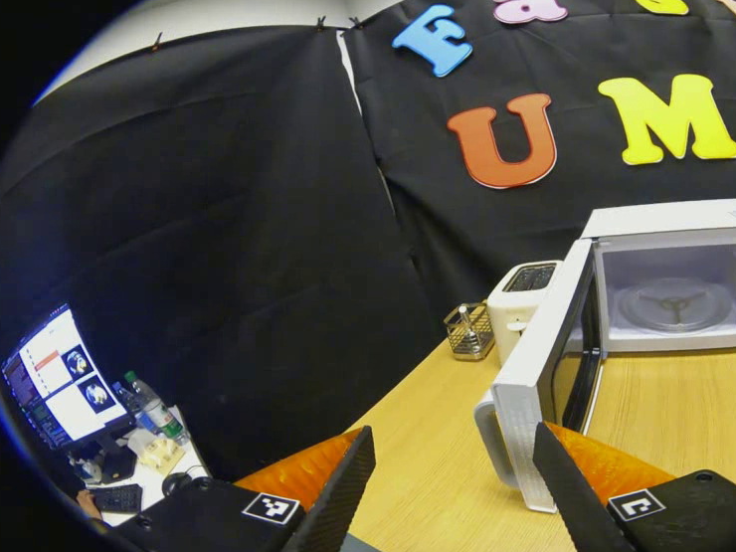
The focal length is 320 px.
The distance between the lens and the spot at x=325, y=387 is 876 millimetres.
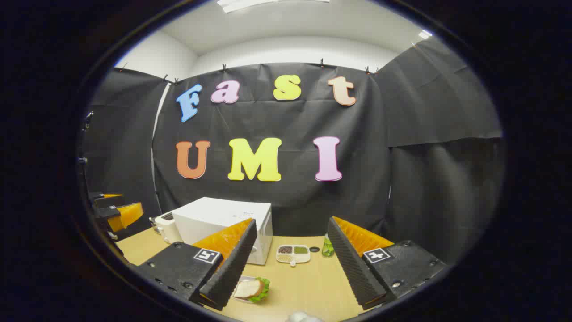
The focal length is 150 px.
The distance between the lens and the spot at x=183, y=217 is 452 millimetres.
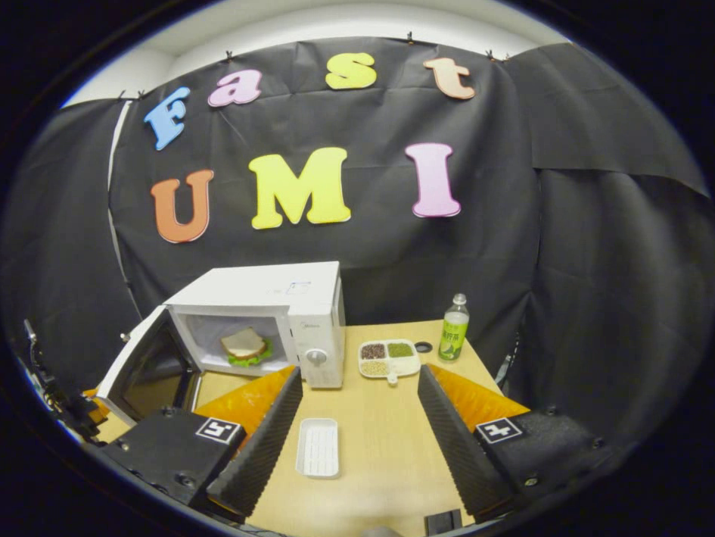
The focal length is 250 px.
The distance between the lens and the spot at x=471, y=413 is 80 millimetres.
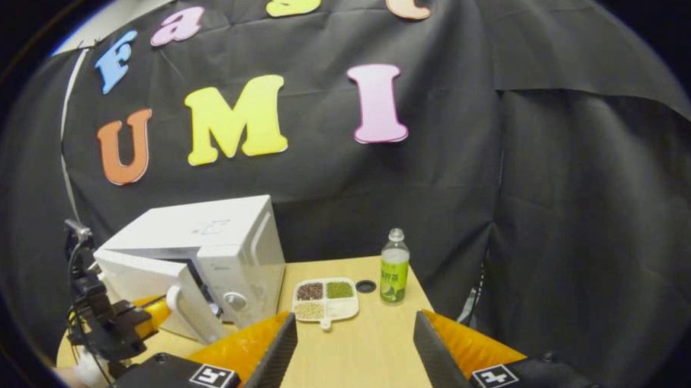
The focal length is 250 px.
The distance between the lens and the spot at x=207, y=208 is 597 millimetres.
